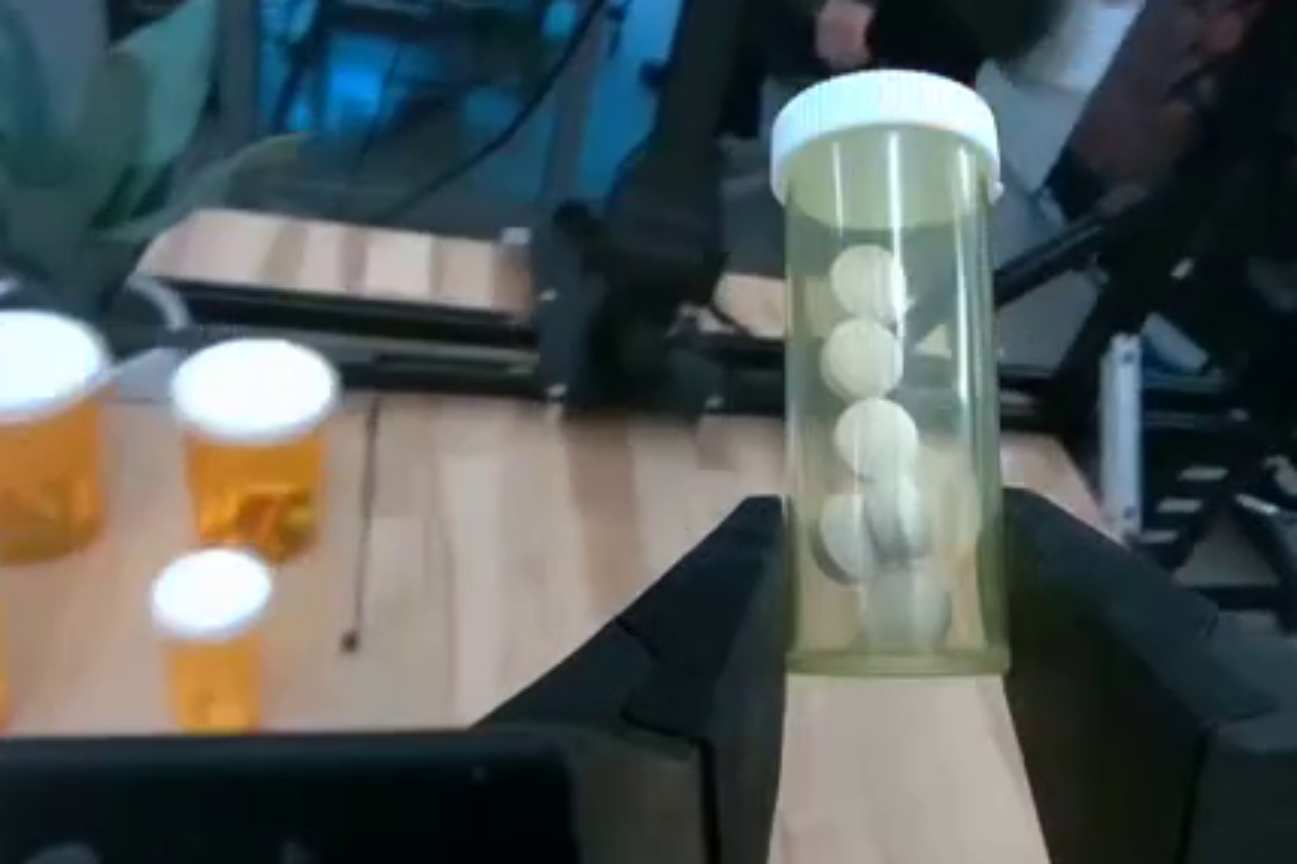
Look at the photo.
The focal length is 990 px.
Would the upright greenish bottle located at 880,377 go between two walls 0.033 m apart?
yes
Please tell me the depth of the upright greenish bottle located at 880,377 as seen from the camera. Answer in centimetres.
approximately 10.0 cm
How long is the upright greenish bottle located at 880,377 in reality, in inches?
approximately 2.4 in
